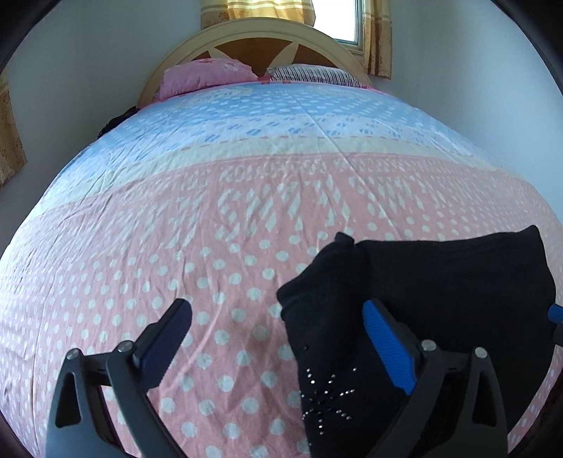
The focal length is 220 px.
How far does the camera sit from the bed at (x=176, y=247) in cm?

18

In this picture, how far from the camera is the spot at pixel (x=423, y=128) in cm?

48

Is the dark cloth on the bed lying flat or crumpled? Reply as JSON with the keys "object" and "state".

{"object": "dark cloth", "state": "crumpled"}

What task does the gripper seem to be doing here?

It seems to be handling a dark piece of cloth on a bed, perhaps to fold it or pick it up.

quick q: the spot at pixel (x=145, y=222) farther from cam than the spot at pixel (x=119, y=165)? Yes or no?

No

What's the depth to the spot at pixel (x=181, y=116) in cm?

54

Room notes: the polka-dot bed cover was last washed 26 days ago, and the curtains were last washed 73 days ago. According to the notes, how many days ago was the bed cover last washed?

The bed cover was last washed 26 days ago.

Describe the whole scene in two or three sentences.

A bedroom is seen from just above a bed with a polka-dot cover in pink and pale blue, with pillows and a curved wooden headboard at the far end. A dark, crumpled piece of fabric lies on the near right side of the bed, and black gripper fingers reach in from the bottom edge. Patterned curtains hang by a window at the back.

